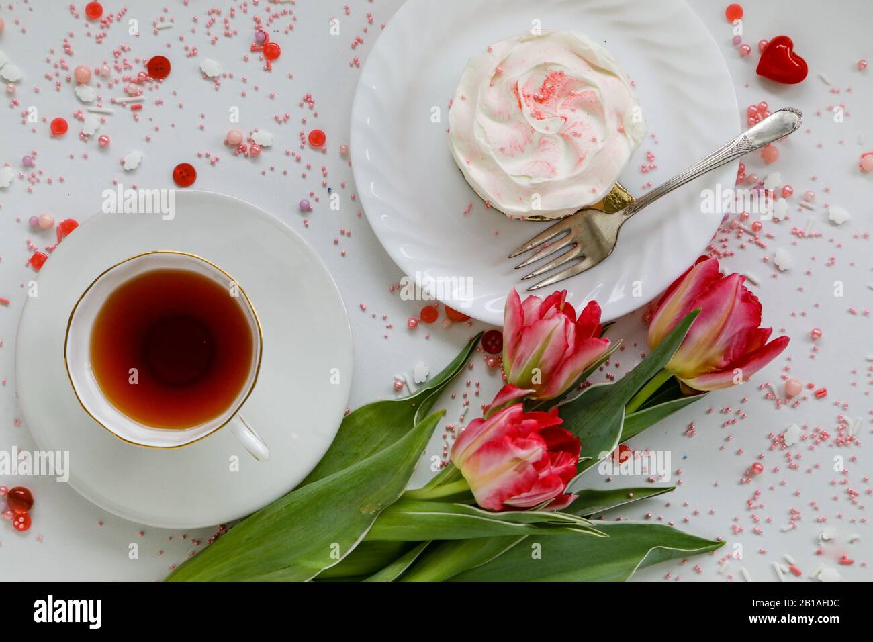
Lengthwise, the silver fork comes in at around 14.9 cm.
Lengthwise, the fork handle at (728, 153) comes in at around 9.2 cm.
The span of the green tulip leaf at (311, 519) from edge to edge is 3.6 cm.
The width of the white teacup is 8.0 cm.
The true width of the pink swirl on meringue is 8.2 cm.
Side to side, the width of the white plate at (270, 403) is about 14.7 cm.
